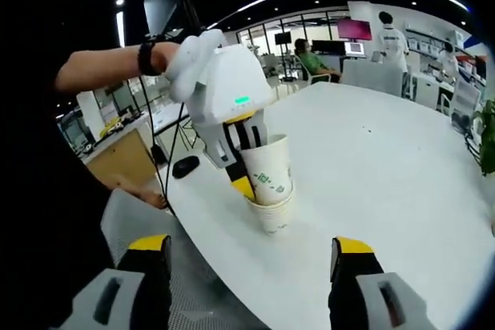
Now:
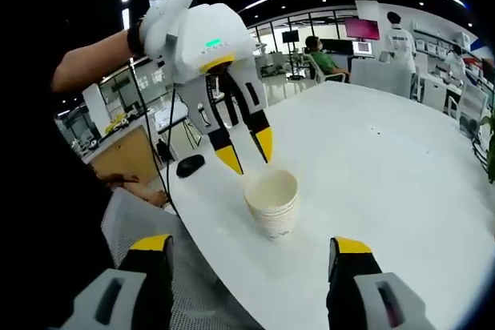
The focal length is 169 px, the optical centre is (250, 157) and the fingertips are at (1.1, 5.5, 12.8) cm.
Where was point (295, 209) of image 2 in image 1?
[292, 205]
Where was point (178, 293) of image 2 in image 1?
[176, 292]
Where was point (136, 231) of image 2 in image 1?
[134, 231]
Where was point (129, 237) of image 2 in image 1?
[127, 237]
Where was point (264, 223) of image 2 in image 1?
[262, 217]
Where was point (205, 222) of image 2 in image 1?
[202, 221]
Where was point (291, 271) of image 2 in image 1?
[290, 265]
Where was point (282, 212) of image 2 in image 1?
[278, 208]
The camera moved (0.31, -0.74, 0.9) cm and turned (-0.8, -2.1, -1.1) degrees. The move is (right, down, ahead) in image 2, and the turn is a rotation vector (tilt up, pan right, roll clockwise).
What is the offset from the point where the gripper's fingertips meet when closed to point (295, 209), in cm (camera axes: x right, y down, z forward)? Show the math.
In image 1: (292, 205)
Lens distortion: small
With the camera's turn undone = (292, 205) rotated by (0.8, 2.1, 1.1) degrees = (298, 204)
Disparity in y = 204 - 209 = -5 px, too small to triangulate
Estimated depth ≈ 23.1 cm
Right of the camera ≈ 6.6 cm
Down from the camera ≈ 7.5 cm
Offset = (right, down, depth) - fingertips = (6.6, 7.5, 23.1) - (1.1, 5.5, 12.8) = (5.5, 2.0, 10.3) cm
Is that point where the fingertips would close? no
